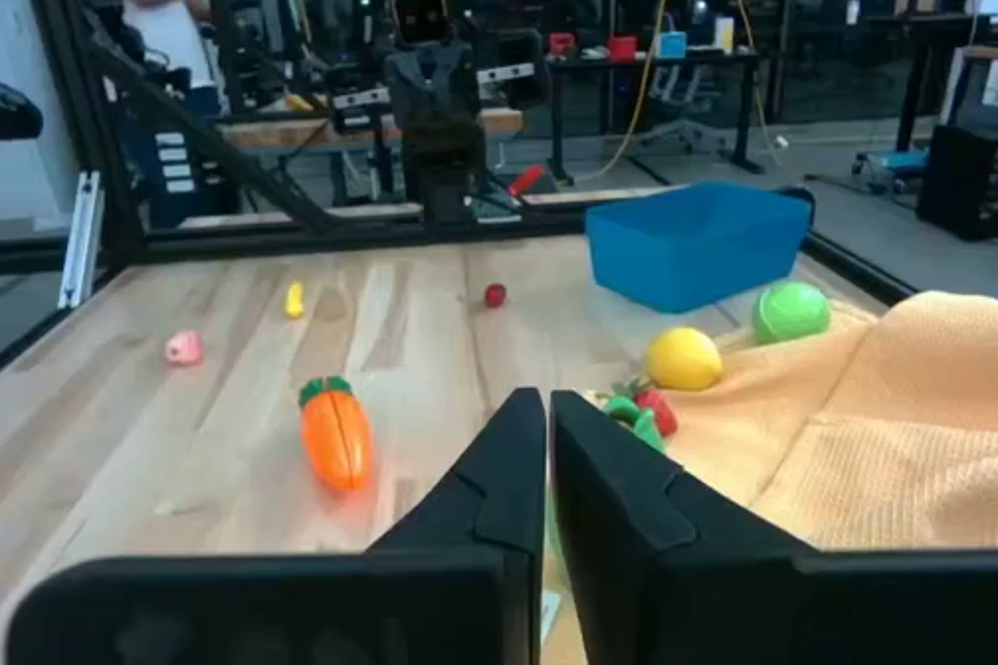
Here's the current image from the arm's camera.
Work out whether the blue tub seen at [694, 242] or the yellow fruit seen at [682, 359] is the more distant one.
The blue tub.

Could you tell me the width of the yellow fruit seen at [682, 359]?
Roughly 4.7 cm.

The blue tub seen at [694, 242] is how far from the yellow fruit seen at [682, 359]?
Roughly 13.8 cm.

